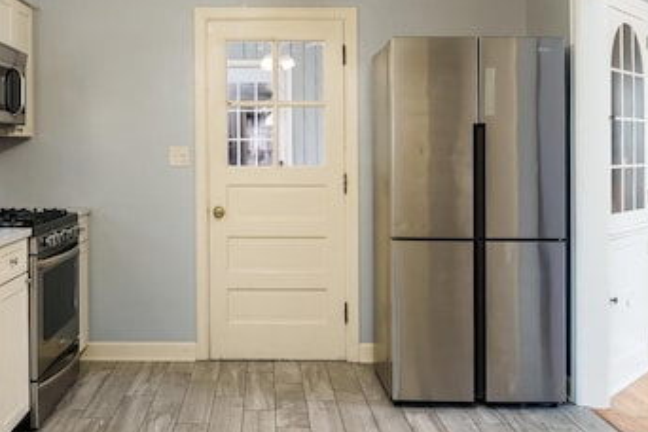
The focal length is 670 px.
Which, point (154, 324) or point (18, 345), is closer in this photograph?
point (18, 345)

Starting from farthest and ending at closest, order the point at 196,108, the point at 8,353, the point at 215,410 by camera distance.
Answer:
1. the point at 196,108
2. the point at 215,410
3. the point at 8,353

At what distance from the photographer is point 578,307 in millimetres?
3498

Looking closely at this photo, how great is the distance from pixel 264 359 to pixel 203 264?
0.67 meters

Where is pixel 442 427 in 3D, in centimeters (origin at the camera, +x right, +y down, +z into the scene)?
(52, 96, 318)

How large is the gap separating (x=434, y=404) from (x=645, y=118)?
6.49ft

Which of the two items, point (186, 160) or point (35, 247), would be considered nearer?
point (35, 247)

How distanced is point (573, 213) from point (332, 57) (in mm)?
1571

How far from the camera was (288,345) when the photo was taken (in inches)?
159

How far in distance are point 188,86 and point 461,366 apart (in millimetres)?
2144

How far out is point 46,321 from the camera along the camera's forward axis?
117 inches

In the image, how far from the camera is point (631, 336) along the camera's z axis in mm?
3900

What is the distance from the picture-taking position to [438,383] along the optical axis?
11.1ft

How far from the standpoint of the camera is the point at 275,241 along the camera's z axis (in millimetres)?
4005

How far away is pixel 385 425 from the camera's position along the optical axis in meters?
3.16

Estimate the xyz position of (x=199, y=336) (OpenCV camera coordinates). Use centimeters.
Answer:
(-75, 72, 397)

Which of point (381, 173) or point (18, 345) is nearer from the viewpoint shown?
point (18, 345)

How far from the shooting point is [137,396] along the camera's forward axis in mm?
3357

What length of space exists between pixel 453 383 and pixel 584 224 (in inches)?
39.6

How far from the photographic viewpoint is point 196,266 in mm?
3940

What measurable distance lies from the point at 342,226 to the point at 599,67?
1583 millimetres

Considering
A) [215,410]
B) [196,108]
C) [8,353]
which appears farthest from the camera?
[196,108]

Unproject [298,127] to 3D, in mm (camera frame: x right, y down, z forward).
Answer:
(-161, -529, 3992)
